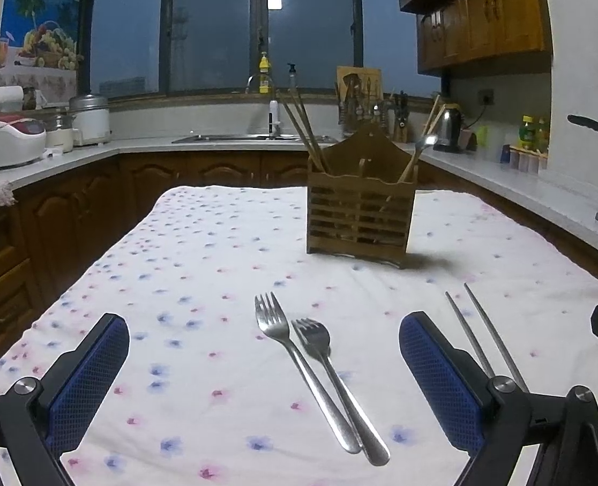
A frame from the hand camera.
Input: which one is more distant the table at pixel (206, 260) or the rice cooker at pixel (8, 143)
Output: The rice cooker lies farther out.
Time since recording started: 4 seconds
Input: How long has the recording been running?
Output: The recording has been running for 4 seconds.
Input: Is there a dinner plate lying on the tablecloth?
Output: No, there is no dinner plate on the tablecloth.
Input: The spot at pixel (227, 34) or the spot at pixel (222, 312): which one is nearer the camera?
Output: The spot at pixel (222, 312) is nearer the lens.
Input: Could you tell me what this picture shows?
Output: A gripper with blue textured pads reaches over a kitchen table with a white floral cloth, on which lie two forks, a pair of metal chopsticks and a wooden utensil holder.
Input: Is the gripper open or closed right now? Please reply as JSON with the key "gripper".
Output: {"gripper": "open"}
